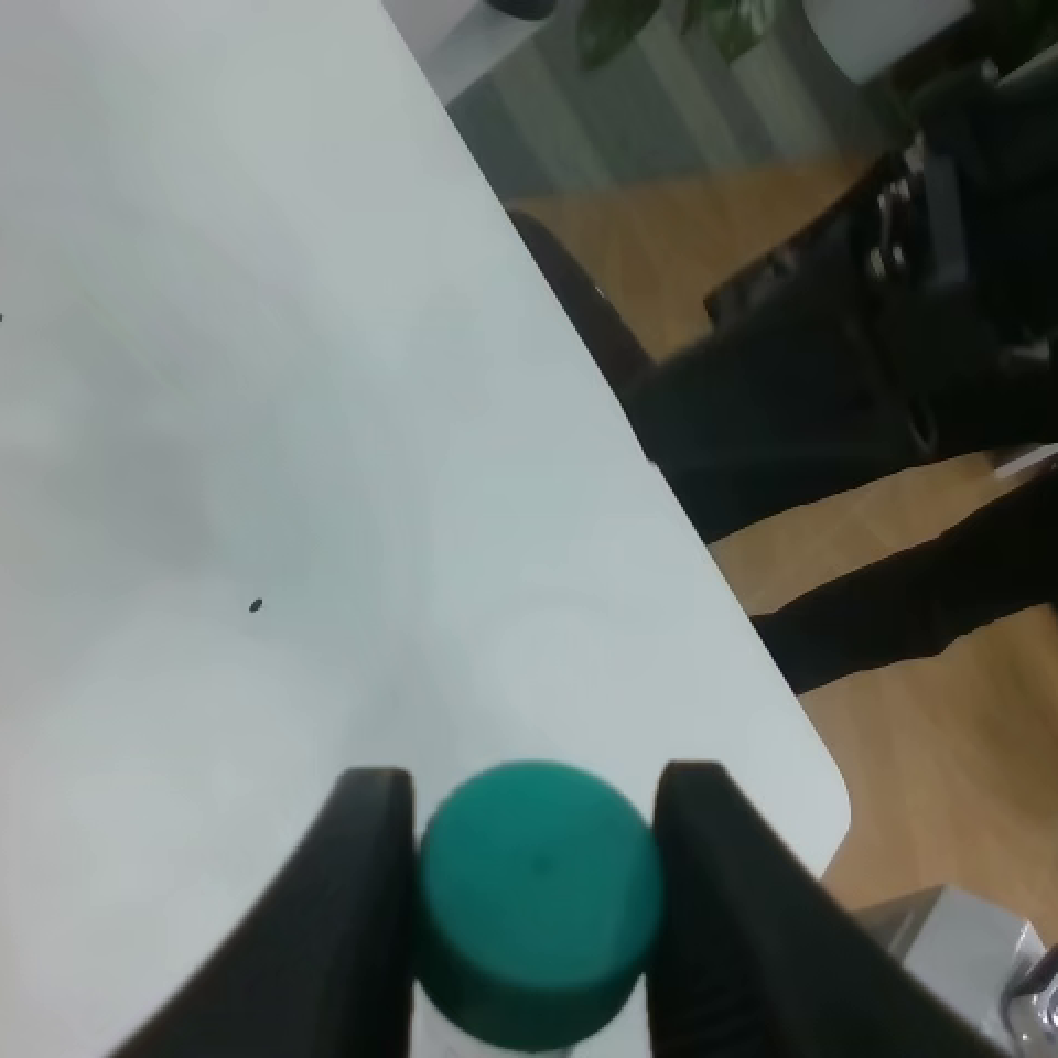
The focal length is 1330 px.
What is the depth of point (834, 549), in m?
2.468
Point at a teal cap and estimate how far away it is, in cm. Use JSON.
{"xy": [538, 900], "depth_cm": 10.5}
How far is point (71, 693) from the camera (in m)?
0.393
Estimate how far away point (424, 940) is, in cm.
10.5
